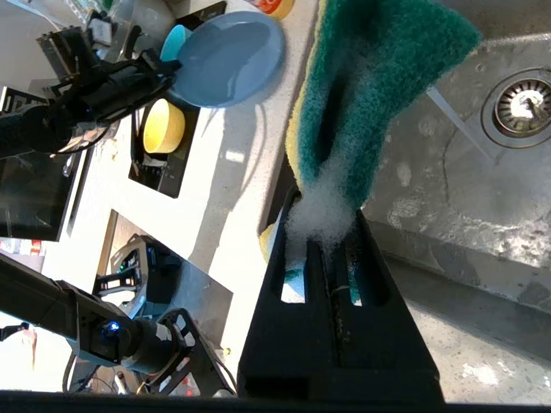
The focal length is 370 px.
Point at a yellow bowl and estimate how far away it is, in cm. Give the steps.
Pixel: (163, 125)
Edges: (159, 152), (169, 103)
Apparent size = √((169 − 159)² + (152 − 103)²) = 50 px
Real size ≈ 10.8 cm
Depth = focal length × real size / apparent size = 370 × 10.8 / 50 = 79.9 cm
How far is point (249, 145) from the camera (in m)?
0.644
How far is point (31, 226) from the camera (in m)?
1.326
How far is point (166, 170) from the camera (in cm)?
86.9
